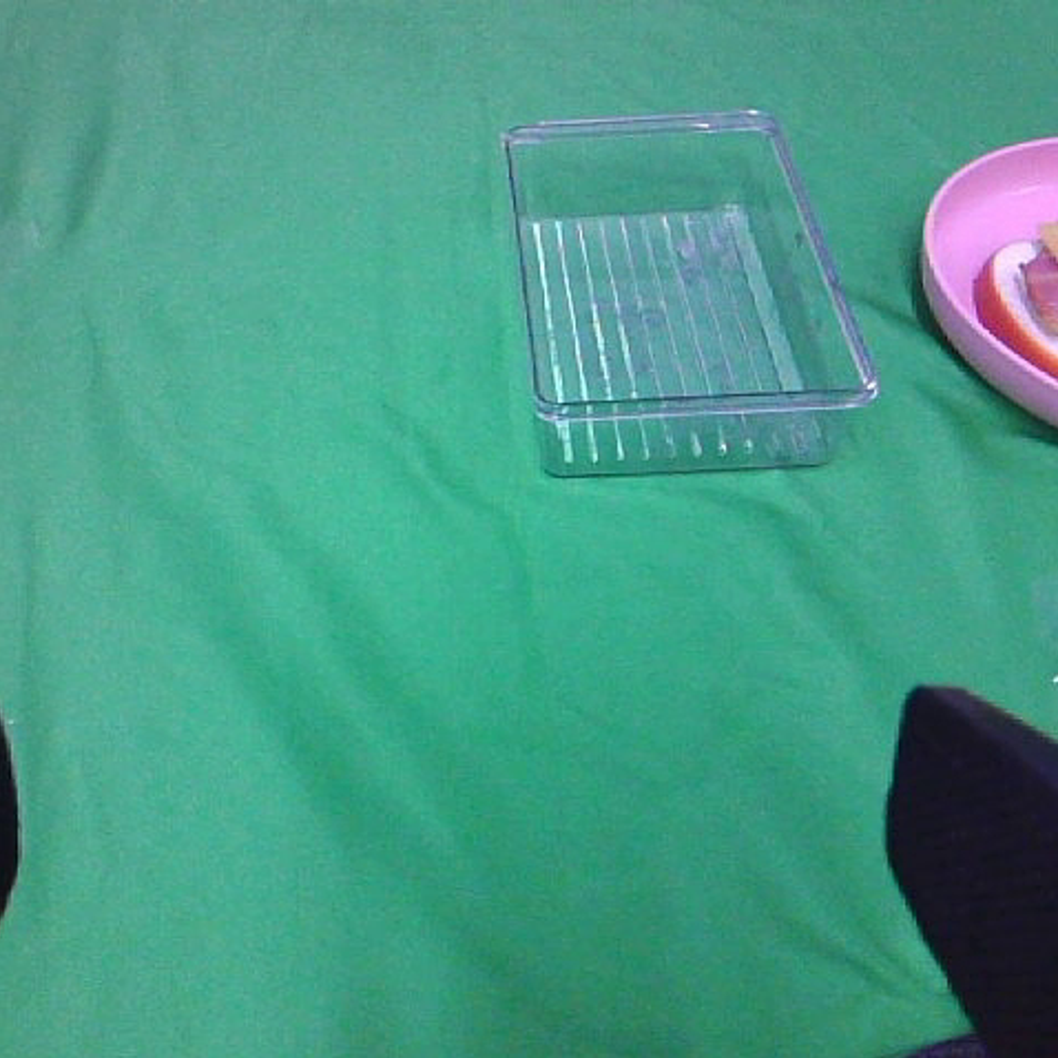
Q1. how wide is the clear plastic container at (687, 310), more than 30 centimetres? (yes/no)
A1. No.

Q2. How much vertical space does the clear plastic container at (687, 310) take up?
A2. 4.5 centimetres.

